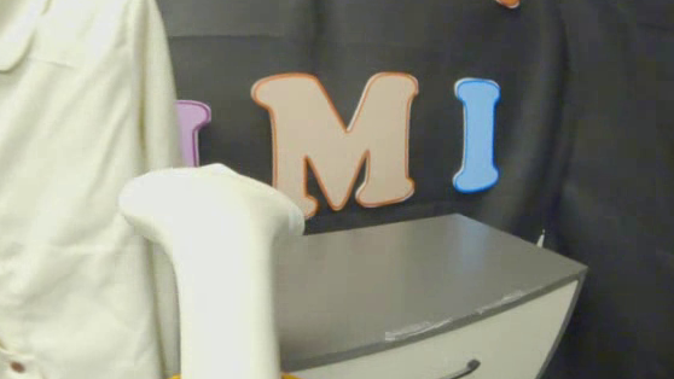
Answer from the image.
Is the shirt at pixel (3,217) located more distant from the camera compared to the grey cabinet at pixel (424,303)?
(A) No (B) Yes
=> A
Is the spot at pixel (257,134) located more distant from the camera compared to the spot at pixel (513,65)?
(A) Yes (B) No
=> B
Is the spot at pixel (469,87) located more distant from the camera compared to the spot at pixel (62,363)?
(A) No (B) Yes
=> B
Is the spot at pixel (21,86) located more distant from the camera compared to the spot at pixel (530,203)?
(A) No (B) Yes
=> A
